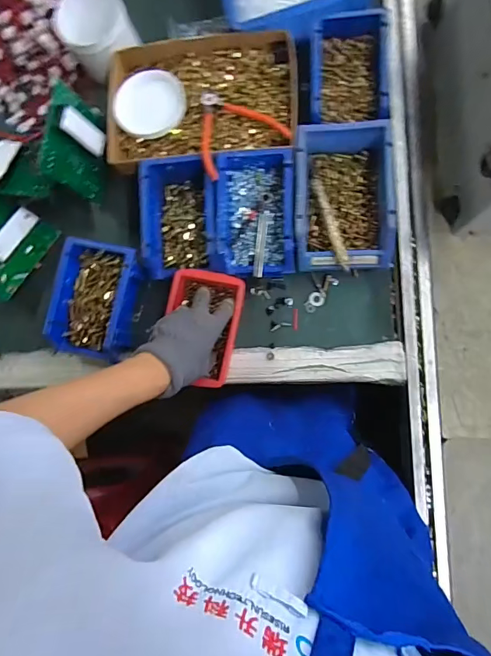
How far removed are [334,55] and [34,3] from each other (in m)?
0.494

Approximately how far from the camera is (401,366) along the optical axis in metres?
0.573

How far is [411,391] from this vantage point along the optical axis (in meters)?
0.593

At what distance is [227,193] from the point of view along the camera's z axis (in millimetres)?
586

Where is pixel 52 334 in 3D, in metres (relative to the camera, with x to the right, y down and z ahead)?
(-0.267, 0.009, 0.587)

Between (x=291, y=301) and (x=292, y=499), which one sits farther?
(x=291, y=301)

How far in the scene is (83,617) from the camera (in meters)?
0.167

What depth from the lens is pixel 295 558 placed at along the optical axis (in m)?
0.232

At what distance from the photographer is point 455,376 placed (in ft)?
1.916

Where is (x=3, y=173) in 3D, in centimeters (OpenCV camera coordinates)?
(-33.8, -21.7, 58.7)

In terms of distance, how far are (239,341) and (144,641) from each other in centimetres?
45.0

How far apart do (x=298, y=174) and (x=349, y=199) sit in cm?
9.3

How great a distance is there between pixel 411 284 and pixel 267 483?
376mm

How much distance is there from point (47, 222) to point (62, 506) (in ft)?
1.757

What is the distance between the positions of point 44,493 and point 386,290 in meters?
0.481

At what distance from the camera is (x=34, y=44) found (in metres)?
0.674

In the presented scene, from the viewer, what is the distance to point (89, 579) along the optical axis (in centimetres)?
17.9

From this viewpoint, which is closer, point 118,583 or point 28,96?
point 118,583

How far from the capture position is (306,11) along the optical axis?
55.0cm

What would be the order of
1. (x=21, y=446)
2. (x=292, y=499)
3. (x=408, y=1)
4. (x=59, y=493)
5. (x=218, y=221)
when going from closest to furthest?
1. (x=59, y=493)
2. (x=21, y=446)
3. (x=292, y=499)
4. (x=218, y=221)
5. (x=408, y=1)

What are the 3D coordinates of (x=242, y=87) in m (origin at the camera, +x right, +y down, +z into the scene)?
(-0.004, -0.341, 0.584)

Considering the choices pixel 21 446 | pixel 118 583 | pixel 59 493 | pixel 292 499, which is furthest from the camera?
pixel 292 499

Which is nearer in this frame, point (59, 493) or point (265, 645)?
point (265, 645)
